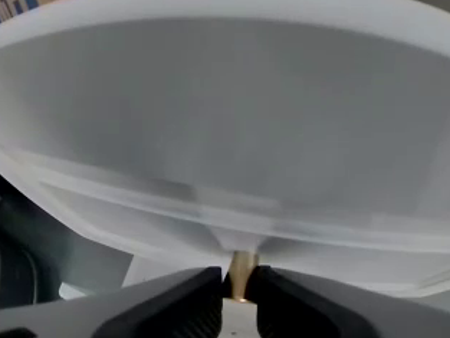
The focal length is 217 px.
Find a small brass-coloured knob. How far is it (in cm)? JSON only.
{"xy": [236, 273], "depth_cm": 10.7}
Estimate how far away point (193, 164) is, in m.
0.081
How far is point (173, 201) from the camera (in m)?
0.099
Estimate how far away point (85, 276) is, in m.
0.439
